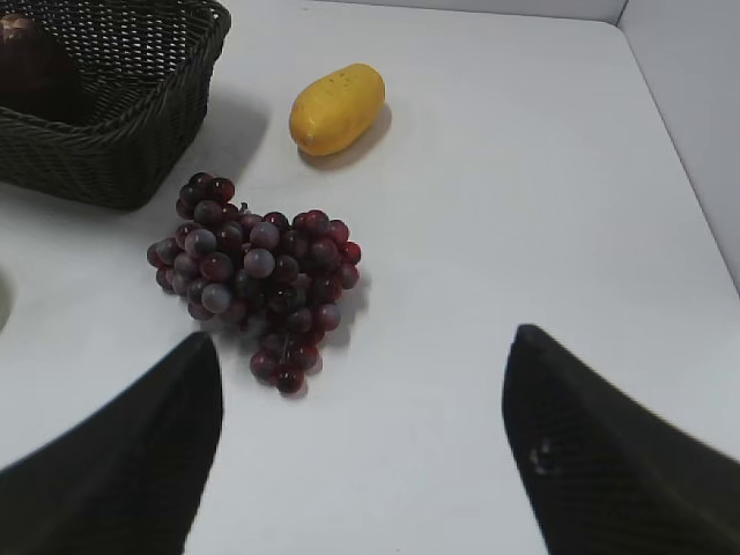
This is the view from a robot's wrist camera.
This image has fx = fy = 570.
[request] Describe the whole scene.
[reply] A bunch of dark red grapes and a yellow oval fruit lie on a white surface. A dark woven basket at the upper left holds a dark rounded object. Two blurry black gripper fingers show at the bottom of the view.
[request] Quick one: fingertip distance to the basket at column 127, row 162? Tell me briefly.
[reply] About 0.349 metres.
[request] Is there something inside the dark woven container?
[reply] Yes, a dark rounded object.
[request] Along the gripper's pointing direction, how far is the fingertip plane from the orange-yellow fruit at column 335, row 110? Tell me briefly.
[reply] The orange-yellow fruit at column 335, row 110: 0.391 metres.
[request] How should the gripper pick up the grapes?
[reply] Gently, so they don't get crushed.
